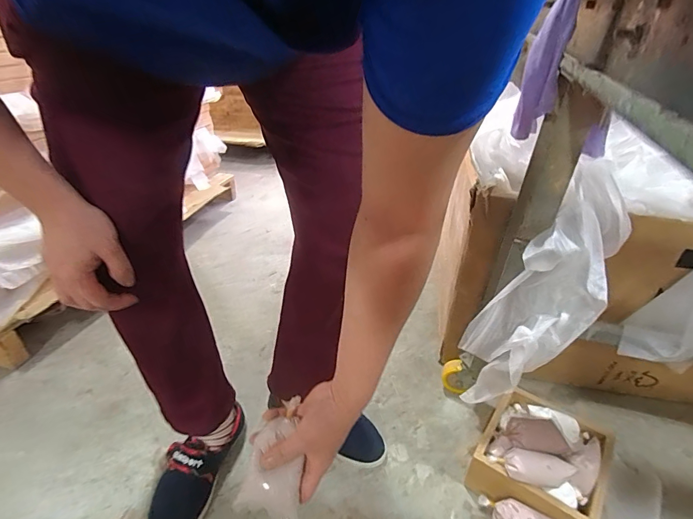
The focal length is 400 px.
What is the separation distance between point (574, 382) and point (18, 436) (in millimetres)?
1137

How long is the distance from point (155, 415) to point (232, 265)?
516 mm

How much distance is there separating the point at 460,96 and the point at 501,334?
0.532 metres

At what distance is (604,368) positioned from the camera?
2.721 feet

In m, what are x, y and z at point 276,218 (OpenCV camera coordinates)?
(-0.288, -0.171, 1.648)

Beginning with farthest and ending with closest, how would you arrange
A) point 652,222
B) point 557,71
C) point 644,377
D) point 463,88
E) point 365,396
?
point 644,377 → point 652,222 → point 557,71 → point 365,396 → point 463,88

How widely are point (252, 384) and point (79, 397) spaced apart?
35.9cm

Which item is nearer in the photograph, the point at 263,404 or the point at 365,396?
the point at 365,396

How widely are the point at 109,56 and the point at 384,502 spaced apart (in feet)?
2.407

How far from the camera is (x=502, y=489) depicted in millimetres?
621

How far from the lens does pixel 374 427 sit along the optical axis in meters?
0.760

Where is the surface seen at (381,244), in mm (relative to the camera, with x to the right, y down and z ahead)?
(30, -13, 344)

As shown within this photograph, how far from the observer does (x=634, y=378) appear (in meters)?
0.823

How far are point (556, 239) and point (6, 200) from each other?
1.082 meters

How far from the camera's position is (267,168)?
197.3cm

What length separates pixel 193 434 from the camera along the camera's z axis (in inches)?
26.75

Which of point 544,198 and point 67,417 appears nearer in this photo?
point 544,198

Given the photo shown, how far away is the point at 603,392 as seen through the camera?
87.4cm

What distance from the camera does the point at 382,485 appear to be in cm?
69.8

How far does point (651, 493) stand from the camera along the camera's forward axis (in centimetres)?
66.6

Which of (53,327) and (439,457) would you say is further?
(53,327)

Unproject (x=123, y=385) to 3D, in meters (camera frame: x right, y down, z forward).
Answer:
(-0.493, 0.280, 0.885)

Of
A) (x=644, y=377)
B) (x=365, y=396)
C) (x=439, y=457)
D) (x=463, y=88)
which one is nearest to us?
(x=463, y=88)
